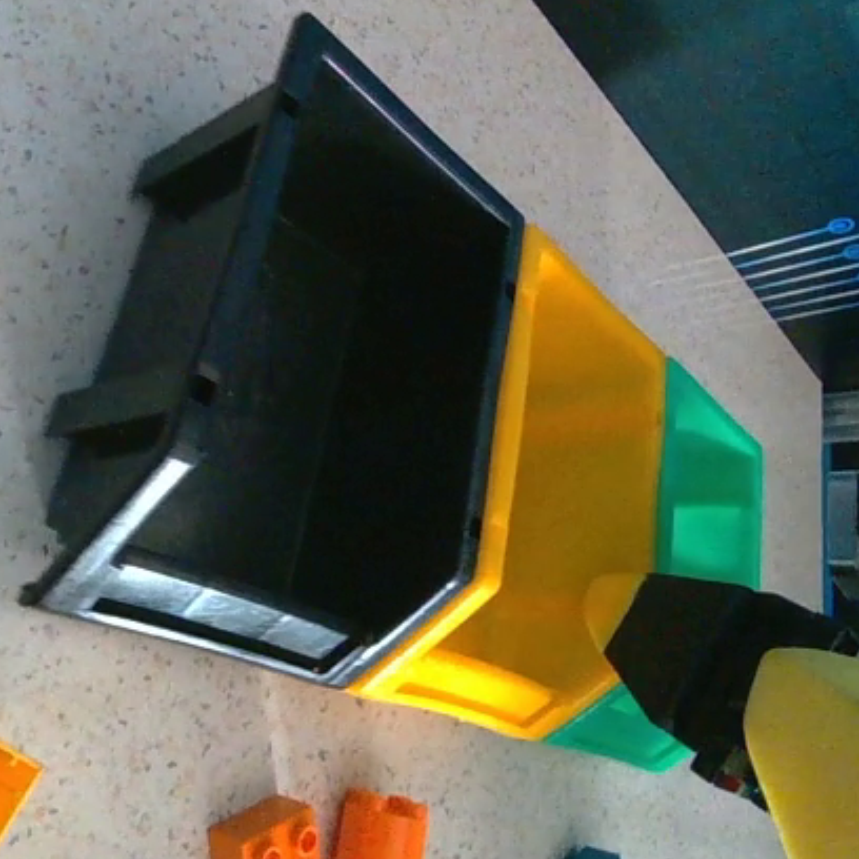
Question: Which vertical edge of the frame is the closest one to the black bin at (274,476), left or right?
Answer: Left

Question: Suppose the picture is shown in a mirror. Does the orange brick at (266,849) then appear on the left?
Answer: No

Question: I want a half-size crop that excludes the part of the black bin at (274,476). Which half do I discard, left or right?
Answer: Left

